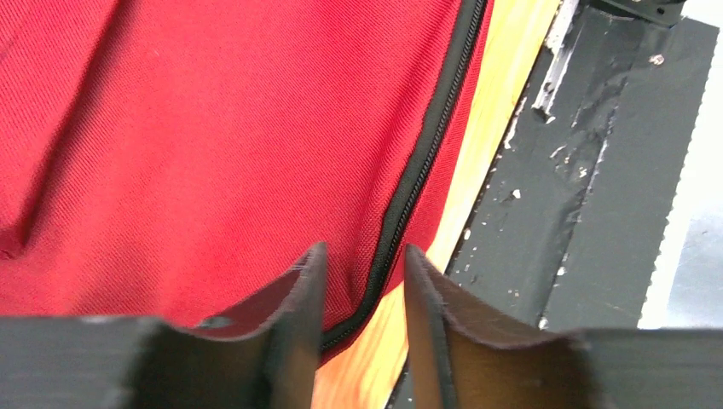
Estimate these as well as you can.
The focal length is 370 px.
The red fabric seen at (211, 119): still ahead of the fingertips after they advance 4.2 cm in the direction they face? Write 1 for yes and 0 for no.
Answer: 1
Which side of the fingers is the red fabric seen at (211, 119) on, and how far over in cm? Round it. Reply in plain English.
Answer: My estimate is 7 cm to the left.
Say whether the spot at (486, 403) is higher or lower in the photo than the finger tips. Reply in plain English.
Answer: The spot at (486, 403) is lower in the photo.
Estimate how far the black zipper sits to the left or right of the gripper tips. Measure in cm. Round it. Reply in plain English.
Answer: Looks like 1 cm to the left.
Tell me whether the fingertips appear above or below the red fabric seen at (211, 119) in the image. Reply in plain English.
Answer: The fingertips appear below the red fabric seen at (211, 119) in the image.
